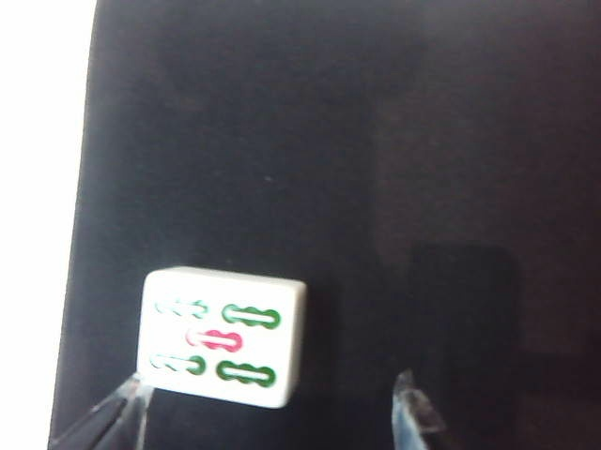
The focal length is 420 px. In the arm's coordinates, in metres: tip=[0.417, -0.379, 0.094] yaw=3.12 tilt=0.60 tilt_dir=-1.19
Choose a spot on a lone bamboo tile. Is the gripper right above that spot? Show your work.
Lone bamboo tile: pixel (223, 337)
Where the gripper would land: (303, 360)
Offset right in the picture ≈ -0.022 m
Offset up in the picture ≈ 0.007 m
Picture right, in the arm's axes = (cos(yaw), sin(yaw)) = (cos(3.12), sin(3.12)) = (-1.000, 0.022)
Picture up, in the arm's axes = (-sin(yaw), cos(yaw)) = (-0.022, -1.000)
Move = offset right × picture right + offset up × picture up = -0.022 × (-1.000, 0.022) + 0.007 × (-0.022, -1.000) = (0.022, -0.007) m
New position = tip + move = (0.417, -0.379) + (0.022, -0.007) = (0.439, -0.386) m
Length of the move = √(0.022² + (-0.007)²) = 0.023 m
Lined up (within 0.02 m)? 0.023 ≥ 0.02, so no
